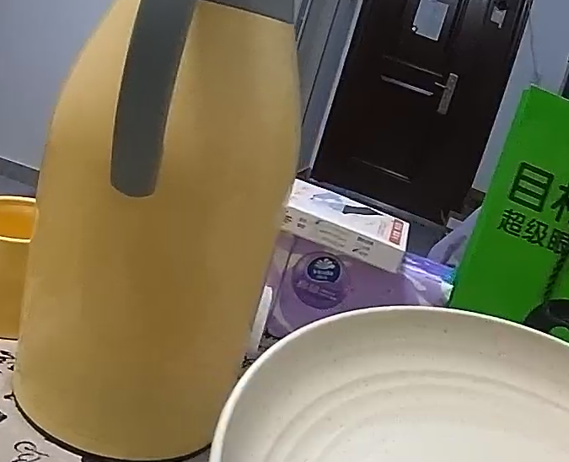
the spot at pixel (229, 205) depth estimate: 12.0 in
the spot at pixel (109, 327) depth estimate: 12.1 in
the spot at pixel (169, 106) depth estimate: 10.0 in
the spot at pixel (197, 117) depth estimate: 11.1 in
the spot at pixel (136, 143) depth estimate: 10.1 in
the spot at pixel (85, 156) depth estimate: 11.4 in
